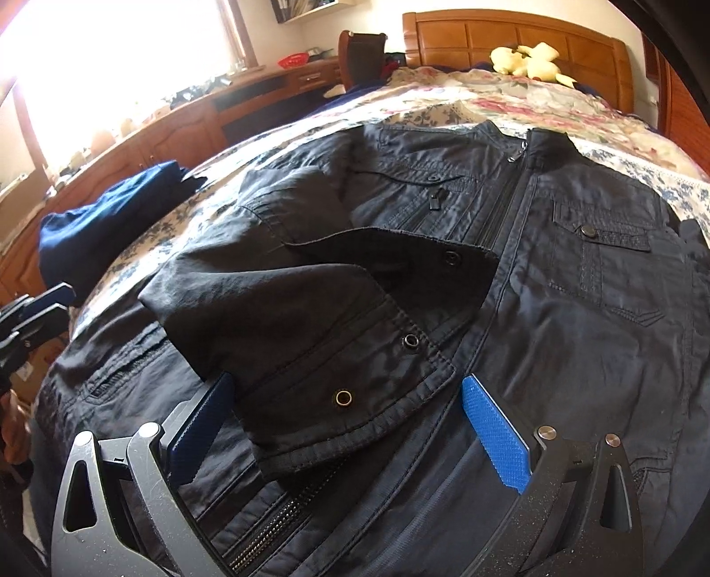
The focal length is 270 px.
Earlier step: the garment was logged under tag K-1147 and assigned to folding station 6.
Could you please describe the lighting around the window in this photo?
The window is very bright and overexposed.
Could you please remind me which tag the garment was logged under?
Tag K-1147
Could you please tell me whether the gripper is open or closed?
The gripper is open.
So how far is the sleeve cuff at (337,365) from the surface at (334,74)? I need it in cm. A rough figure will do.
about 198 centimeters
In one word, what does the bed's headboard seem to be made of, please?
Wood
